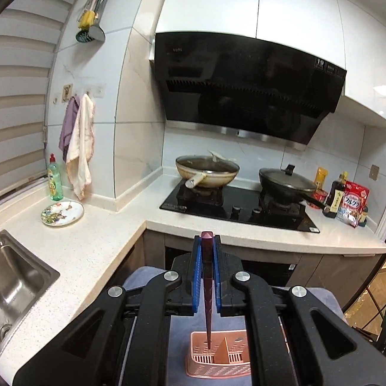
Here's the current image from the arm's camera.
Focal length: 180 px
Which lies at the greater depth: pixel 196,102 or pixel 260,230? -> pixel 196,102
Need to know how much deeper pixel 217,120 is than pixel 260,76. A rough figure will do. -> 34 centimeters
how far away is pixel 260,76 from pixel 196,102
A rough figure will do. -> 38 centimeters
Report the point-to-point distance between pixel 229,107 and pixel 337,180. A rough figure will do. -> 75 centimeters
Pixel 337,180 closer than 40 centimeters to the lens? -> no
